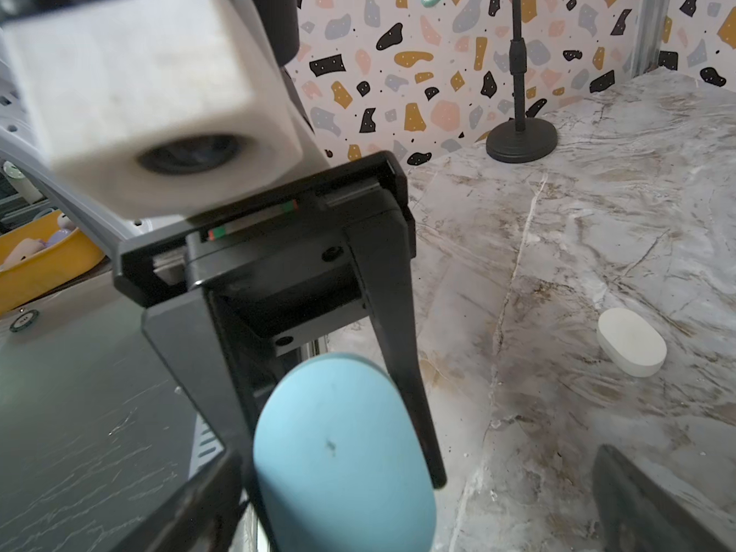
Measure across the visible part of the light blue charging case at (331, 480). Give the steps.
True size ≈ 4.2 cm
Edge pixels: (263, 501), (422, 453)
Size in pixels = √((422 - 263)² + (501 - 453)²) = 166 px
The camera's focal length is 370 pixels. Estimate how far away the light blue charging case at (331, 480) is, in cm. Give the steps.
Depth = focal length · true size / size in pixels = 370 · 4.2 / 166 = 9.4 cm
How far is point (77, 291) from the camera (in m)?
0.610
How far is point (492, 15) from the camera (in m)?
0.615
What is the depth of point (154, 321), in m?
0.108
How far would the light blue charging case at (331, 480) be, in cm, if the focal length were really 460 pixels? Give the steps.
Depth = focal length · true size / size in pixels = 460 · 4.2 / 166 = 11.6 cm
